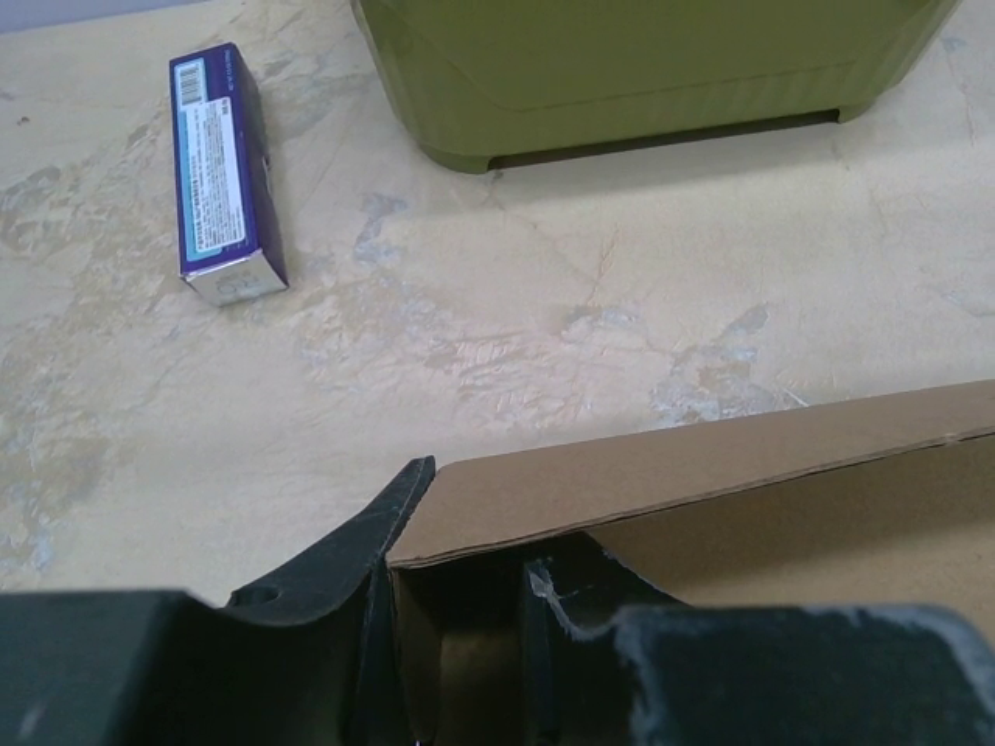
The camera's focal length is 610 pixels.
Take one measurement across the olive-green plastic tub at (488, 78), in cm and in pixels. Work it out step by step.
True size ≈ 30.9 cm
Edges: (384, 86), (891, 86)
Size in pixels = 891 − 384 = 507 px
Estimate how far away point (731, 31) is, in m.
0.312
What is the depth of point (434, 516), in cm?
11.3
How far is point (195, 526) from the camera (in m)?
0.325
